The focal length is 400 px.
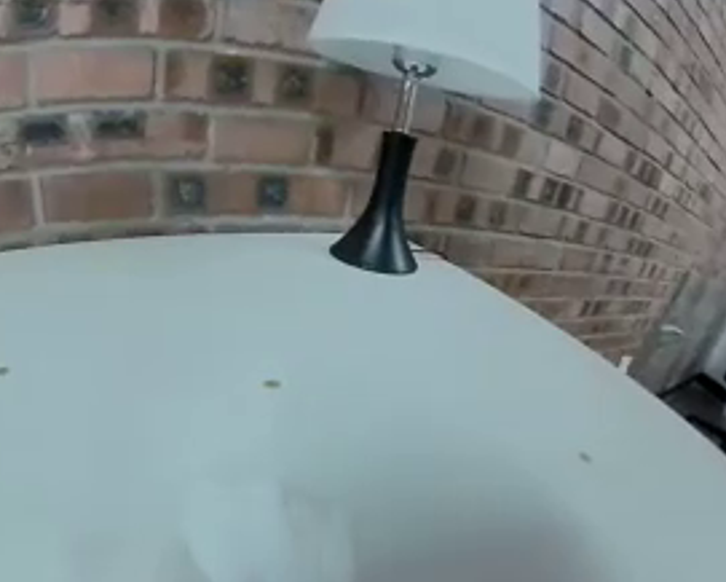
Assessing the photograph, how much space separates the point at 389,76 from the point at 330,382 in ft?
1.39

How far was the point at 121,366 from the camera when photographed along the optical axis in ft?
0.65

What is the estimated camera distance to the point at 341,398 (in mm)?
216

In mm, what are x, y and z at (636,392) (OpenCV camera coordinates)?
(237, 73, 322)

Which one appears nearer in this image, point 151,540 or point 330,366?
point 151,540

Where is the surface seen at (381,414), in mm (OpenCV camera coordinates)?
(11, 65, 210)

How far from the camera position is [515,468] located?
19.6 centimetres

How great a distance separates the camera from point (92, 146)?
352 mm

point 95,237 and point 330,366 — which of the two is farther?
point 95,237

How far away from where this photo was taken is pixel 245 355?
0.769ft

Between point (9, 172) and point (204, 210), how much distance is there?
0.682 feet

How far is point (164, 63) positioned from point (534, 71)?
33.2 centimetres

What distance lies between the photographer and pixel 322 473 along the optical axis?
6.37 inches

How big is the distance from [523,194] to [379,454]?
65.7 cm

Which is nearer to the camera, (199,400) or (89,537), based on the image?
(89,537)

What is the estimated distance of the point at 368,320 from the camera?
0.32 m

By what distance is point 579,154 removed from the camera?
2.530 ft
